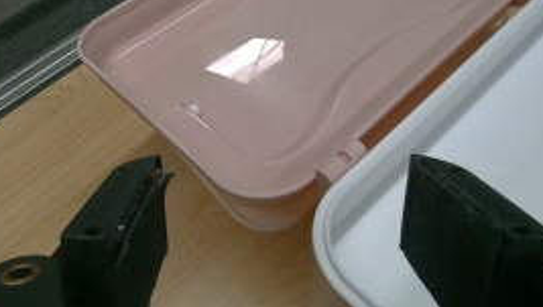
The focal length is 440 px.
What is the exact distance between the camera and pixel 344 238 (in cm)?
17.0

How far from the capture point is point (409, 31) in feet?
0.79

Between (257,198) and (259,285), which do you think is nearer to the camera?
(257,198)

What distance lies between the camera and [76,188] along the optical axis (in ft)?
0.97

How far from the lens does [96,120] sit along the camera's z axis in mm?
327

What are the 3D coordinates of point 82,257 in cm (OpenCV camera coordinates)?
(-3.0, 1.6, 6.7)

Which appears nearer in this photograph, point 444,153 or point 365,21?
point 444,153

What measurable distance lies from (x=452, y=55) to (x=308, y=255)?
0.14m

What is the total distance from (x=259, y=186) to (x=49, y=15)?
4.161ft

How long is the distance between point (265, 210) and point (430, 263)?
0.284 feet

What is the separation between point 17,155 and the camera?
0.31m

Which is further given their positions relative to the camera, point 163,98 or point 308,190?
point 163,98

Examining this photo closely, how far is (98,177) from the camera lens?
0.990 ft

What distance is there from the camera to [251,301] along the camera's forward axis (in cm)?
26.0

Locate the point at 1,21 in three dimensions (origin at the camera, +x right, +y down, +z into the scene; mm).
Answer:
(-761, -372, 1191)

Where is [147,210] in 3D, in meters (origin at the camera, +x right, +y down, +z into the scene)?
(-0.024, 0.011, 0.083)

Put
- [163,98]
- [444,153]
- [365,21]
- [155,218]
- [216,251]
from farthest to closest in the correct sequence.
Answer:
1. [216,251]
2. [365,21]
3. [163,98]
4. [444,153]
5. [155,218]

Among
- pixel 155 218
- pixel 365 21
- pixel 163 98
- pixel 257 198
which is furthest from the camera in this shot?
pixel 365 21

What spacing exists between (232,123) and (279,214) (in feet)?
0.20

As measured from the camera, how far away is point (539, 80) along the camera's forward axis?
0.21m

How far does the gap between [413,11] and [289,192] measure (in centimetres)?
15.0

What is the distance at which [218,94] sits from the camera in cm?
22.7
